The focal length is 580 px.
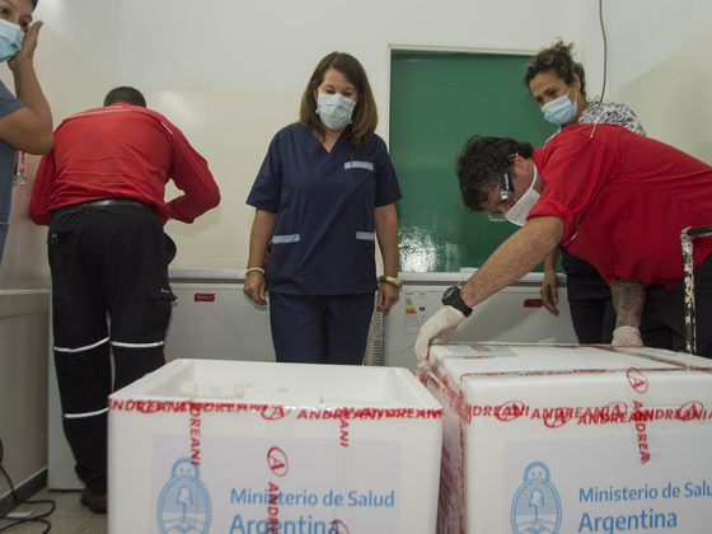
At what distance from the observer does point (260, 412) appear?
0.60 m

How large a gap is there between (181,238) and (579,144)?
5.67ft

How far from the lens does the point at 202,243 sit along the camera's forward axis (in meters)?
2.39

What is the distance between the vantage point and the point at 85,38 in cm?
216

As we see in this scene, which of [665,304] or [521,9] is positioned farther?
[521,9]

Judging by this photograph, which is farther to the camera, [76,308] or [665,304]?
[76,308]

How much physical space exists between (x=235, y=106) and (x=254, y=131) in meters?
0.13

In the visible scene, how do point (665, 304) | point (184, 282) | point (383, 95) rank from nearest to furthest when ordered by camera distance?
point (665, 304) < point (184, 282) < point (383, 95)

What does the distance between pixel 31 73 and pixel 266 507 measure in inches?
40.3

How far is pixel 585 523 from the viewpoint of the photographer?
0.63 meters

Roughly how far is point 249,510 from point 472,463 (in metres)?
0.24

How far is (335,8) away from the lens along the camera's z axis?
7.91 ft

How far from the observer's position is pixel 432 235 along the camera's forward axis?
2.43 metres

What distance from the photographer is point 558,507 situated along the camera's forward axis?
629 millimetres

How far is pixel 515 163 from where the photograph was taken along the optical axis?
3.94ft

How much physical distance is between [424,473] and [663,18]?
72.5 inches

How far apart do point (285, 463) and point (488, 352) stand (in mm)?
379

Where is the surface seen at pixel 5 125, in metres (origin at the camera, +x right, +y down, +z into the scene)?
(-0.59, -0.24, 1.03)

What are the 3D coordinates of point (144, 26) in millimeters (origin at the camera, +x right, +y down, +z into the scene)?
(-849, -972, 2402)

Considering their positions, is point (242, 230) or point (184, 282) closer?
point (184, 282)

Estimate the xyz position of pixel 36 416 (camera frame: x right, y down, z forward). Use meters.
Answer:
(-0.94, 0.44, 1.78)

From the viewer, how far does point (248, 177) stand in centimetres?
240

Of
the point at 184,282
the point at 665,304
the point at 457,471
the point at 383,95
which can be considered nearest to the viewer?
the point at 457,471
